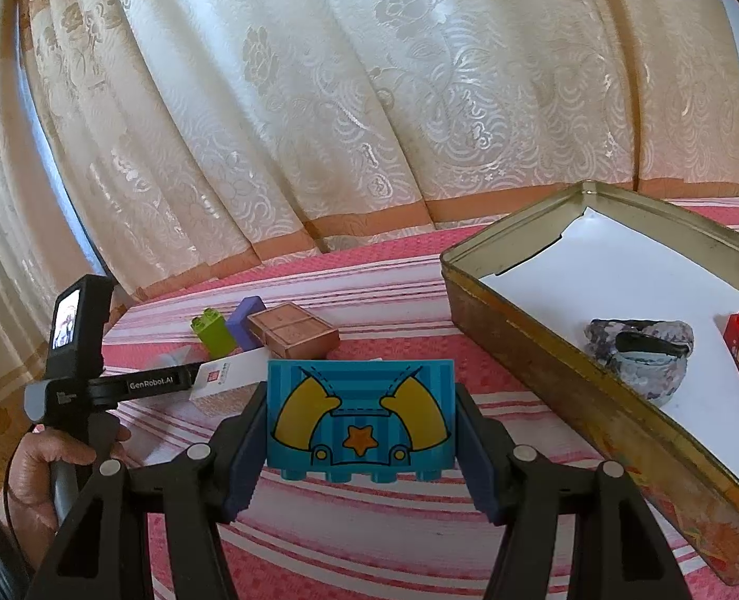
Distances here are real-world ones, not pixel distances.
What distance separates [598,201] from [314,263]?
0.337 m

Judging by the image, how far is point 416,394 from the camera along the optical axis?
3.86 inches

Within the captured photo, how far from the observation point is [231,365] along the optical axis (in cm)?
23.3

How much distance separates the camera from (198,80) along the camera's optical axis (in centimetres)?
27.5

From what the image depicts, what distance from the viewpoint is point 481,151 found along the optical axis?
30.1 centimetres

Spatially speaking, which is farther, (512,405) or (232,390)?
(232,390)

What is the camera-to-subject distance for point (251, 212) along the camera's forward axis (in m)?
0.385

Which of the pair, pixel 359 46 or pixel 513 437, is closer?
pixel 513 437

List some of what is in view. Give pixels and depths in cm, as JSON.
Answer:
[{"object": "cream curtain", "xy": [356, 100], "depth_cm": 28.3}, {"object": "open metal tin", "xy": [514, 321], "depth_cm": 15.3}, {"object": "star", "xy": [361, 441], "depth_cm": 9.3}]

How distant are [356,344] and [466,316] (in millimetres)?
89

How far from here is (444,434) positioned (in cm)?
9.4

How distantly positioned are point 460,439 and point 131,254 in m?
0.626

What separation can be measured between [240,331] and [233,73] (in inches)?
12.99

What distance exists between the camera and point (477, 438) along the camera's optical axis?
3.20 inches

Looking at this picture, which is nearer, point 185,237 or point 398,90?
point 398,90

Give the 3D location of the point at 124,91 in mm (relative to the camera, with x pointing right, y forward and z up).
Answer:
(-326, 271, 284)

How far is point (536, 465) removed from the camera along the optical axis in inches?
2.67

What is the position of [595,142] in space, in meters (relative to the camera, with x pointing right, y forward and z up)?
(0.252, 0.262, 0.175)
